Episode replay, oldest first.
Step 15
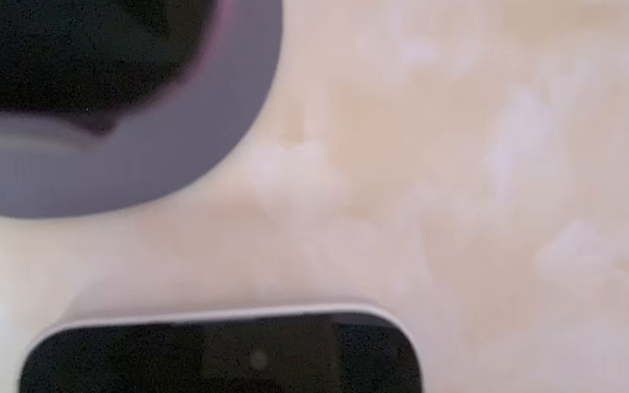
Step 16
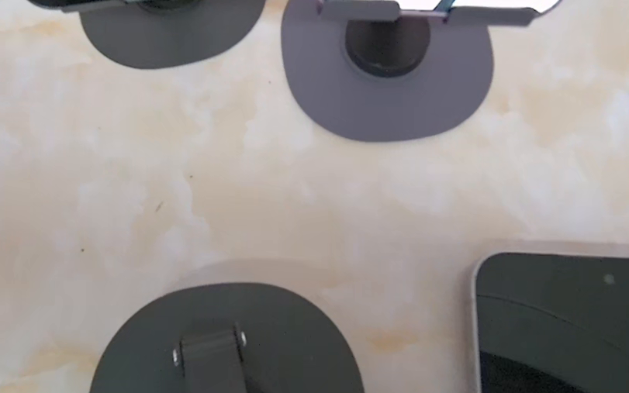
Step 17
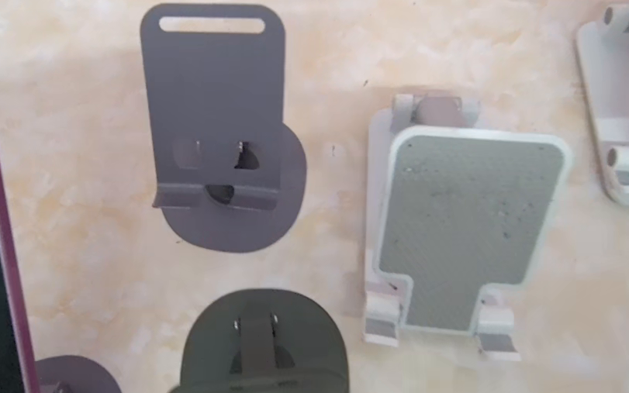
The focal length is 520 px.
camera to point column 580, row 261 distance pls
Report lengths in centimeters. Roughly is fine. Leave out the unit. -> 28
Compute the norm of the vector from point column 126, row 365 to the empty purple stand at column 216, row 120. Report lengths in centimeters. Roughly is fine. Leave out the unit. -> 13
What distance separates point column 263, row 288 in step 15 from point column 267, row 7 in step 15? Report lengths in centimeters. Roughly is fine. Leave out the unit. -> 5
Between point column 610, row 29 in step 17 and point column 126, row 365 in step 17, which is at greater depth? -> point column 610, row 29 in step 17
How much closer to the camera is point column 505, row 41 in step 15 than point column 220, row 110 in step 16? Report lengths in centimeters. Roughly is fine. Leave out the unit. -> 10
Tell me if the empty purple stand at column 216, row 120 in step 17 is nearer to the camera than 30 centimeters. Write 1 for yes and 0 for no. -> 1
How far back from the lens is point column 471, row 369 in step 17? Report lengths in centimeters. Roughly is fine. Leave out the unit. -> 26
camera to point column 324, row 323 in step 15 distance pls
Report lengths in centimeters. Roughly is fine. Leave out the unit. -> 10
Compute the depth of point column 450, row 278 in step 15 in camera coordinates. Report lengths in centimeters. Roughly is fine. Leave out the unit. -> 10
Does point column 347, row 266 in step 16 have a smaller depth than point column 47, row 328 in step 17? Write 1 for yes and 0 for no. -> 1
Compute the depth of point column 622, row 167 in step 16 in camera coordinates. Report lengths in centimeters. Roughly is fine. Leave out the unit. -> 21
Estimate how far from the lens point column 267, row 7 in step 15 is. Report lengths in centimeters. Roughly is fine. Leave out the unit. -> 10
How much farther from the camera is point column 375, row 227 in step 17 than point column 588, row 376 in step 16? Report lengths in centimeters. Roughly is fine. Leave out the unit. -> 10
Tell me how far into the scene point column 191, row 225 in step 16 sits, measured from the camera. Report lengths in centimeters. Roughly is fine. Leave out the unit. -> 19
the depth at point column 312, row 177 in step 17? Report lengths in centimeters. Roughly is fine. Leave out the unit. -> 30
